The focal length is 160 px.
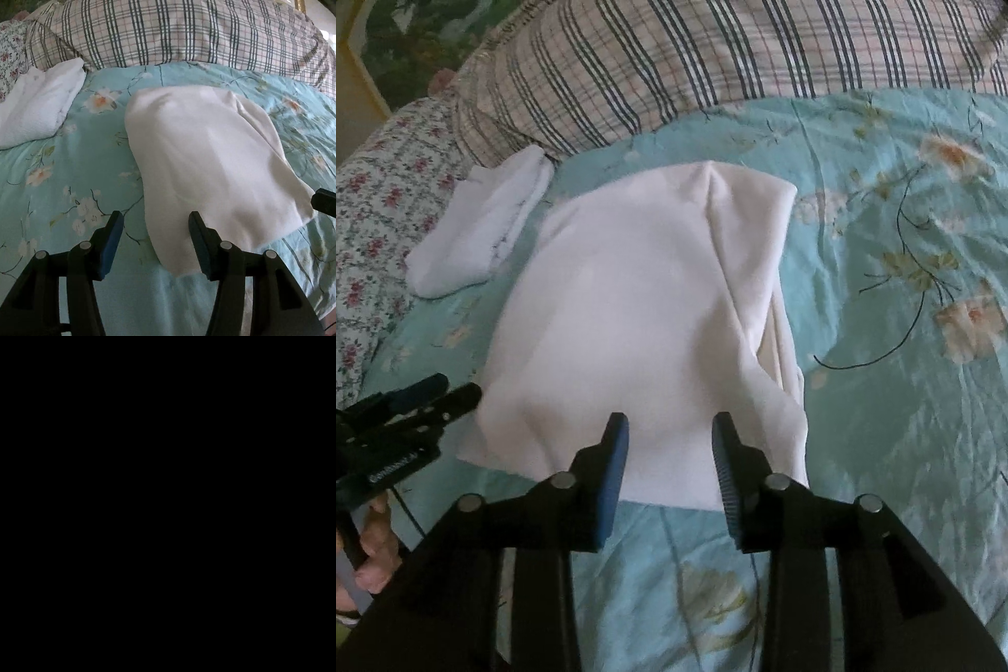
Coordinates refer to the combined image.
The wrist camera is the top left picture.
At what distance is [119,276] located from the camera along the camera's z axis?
0.456ft

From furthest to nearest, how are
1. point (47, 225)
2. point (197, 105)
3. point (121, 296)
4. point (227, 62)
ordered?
point (227, 62)
point (197, 105)
point (47, 225)
point (121, 296)

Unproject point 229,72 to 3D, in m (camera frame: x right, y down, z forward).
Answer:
(0.208, -0.314, 0.433)

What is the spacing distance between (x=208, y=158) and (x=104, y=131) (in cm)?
21.7

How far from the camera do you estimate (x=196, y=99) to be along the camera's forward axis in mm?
259

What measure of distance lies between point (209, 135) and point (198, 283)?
17.9 centimetres

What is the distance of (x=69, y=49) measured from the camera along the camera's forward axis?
0.355m

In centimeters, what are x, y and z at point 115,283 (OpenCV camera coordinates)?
(-5.4, 12.4, 13.3)

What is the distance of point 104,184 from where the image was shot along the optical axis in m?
0.221

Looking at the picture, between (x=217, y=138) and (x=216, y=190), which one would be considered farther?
(x=217, y=138)

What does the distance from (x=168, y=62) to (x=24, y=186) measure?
52.8 centimetres

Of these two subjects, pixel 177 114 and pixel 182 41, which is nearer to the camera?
pixel 177 114

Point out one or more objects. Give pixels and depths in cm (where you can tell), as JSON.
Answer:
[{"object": "turquoise floral bed sheet", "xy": [37, 181], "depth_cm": 21.9}, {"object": "small folded white towel", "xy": [34, 109], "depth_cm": 27.0}, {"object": "folded white cloth garment", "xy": [210, 165], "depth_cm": 16.8}, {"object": "plaid pillow", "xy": [185, 33]}]

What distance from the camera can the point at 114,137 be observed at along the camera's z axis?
284mm

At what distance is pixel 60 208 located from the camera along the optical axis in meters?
0.192

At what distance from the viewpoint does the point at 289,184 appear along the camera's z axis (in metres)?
0.175

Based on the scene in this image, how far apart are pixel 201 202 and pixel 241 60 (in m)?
0.560

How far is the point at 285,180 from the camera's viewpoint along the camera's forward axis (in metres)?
0.179
